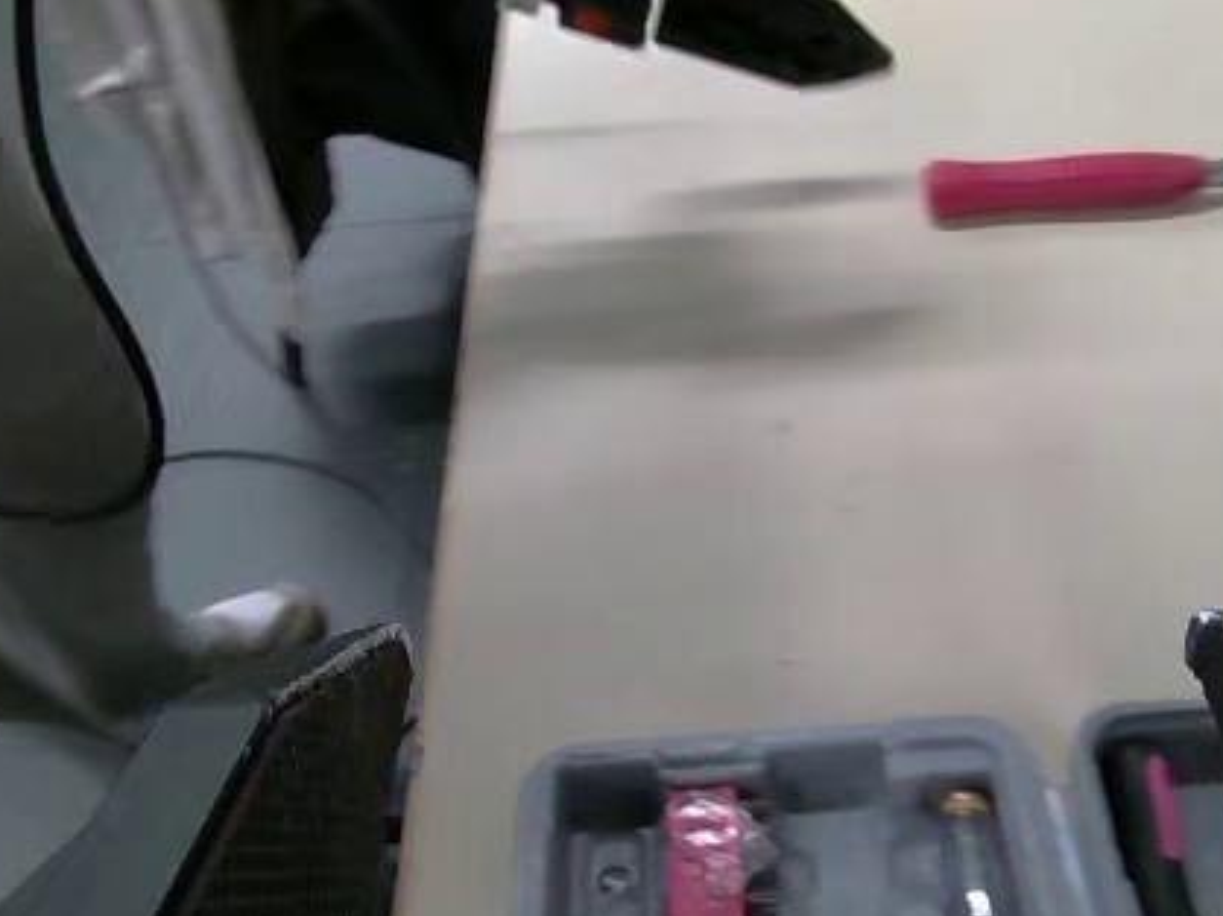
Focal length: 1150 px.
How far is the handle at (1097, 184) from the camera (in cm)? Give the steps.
True size ≈ 10.2 cm
Edge pixels: (926, 193), (1207, 179)
Apparent size = √((1207 - 926)² + (193 - 179)²) = 281 px
Depth = focal length · true size / apparent size = 1150 · 10.2 / 281 = 41.7 cm
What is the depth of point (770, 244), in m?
0.43
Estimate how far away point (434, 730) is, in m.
0.31
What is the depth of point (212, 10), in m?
1.06
